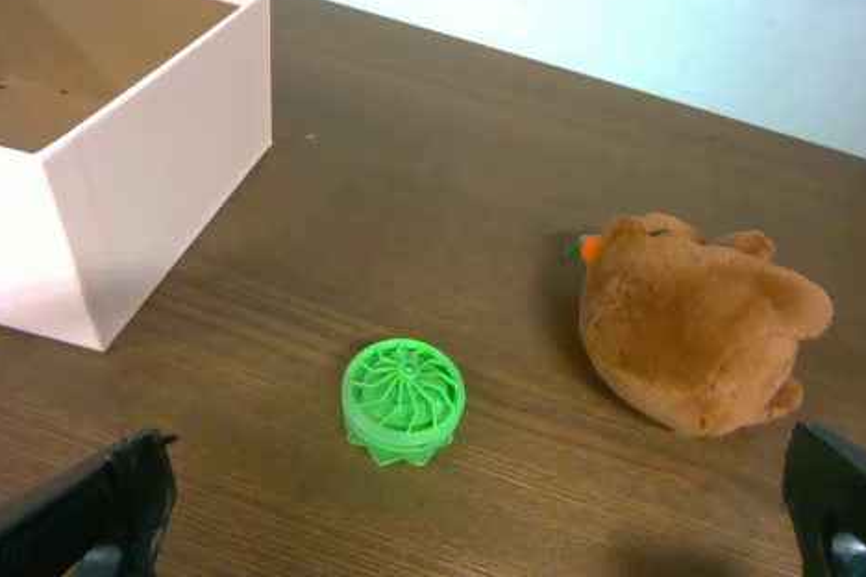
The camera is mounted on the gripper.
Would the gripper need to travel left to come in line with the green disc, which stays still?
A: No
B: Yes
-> B
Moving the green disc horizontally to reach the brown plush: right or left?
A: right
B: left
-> A
